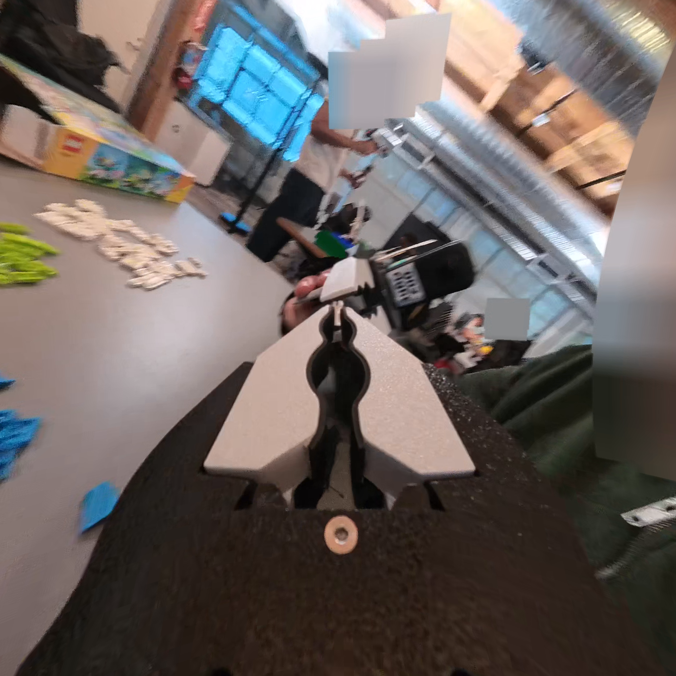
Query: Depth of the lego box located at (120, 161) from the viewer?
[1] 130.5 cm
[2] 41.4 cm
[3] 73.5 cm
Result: [2] 41.4 cm
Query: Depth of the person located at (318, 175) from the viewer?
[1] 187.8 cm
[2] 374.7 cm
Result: [1] 187.8 cm
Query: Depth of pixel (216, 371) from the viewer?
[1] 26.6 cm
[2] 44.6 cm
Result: [1] 26.6 cm
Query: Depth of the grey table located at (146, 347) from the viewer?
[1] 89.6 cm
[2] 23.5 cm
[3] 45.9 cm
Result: [2] 23.5 cm
